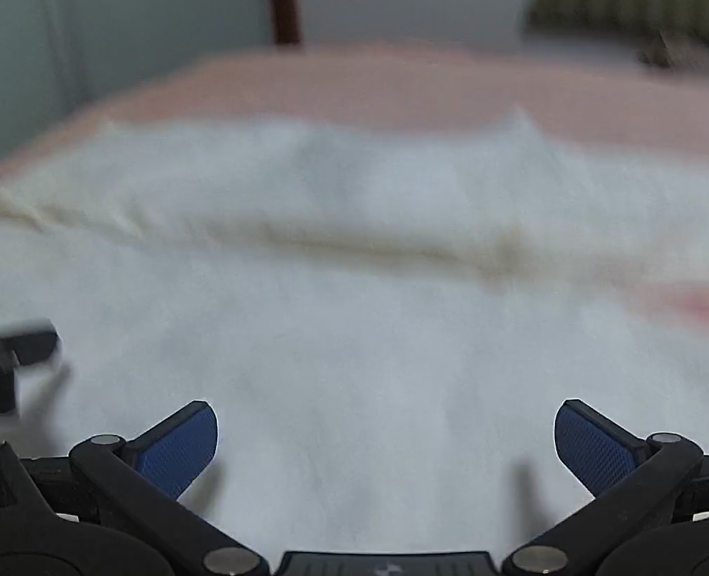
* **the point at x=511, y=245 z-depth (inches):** 9.6
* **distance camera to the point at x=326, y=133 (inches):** 16.9
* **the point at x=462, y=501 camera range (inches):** 6.3
